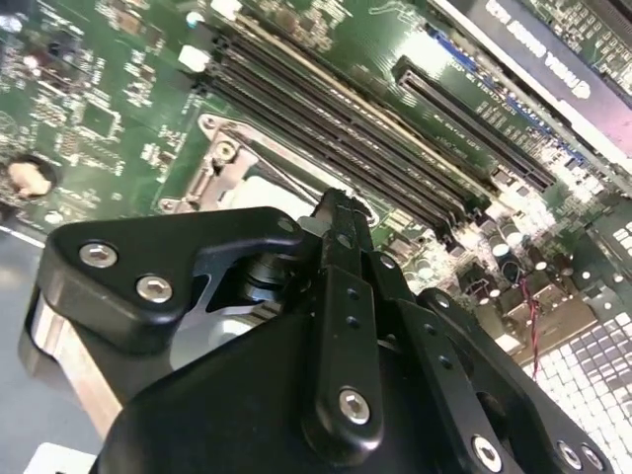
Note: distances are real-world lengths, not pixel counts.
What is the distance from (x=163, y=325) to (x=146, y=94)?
143mm

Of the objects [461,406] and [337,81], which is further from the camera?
[337,81]

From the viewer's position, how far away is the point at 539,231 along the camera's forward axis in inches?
8.17

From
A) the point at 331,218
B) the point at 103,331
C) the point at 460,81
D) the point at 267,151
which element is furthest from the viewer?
the point at 267,151

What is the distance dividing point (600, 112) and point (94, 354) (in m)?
0.13

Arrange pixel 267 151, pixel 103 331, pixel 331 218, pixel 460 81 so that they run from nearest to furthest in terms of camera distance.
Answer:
pixel 103 331
pixel 331 218
pixel 460 81
pixel 267 151

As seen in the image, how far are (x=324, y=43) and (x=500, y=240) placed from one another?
133 mm

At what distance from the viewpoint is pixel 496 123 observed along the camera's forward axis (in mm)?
173

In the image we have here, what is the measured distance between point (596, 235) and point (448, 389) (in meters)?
0.17

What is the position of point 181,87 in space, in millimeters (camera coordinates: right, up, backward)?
(-53, 59, -155)

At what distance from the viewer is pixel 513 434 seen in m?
0.09

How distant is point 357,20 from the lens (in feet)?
0.50

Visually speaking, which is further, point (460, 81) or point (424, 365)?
point (460, 81)

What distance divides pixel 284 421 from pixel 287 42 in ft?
0.47

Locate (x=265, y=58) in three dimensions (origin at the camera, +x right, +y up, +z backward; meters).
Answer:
(-0.020, 0.072, -0.160)

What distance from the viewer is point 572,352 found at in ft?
0.66

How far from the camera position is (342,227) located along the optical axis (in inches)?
5.11

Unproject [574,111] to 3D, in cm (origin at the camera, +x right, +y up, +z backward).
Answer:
(6.7, 3.2, -10.0)

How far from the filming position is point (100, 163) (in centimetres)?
19.8

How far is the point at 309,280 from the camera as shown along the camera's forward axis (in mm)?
107

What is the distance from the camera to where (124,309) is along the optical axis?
6.5cm

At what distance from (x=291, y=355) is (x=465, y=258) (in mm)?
172

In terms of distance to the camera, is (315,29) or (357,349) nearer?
(357,349)
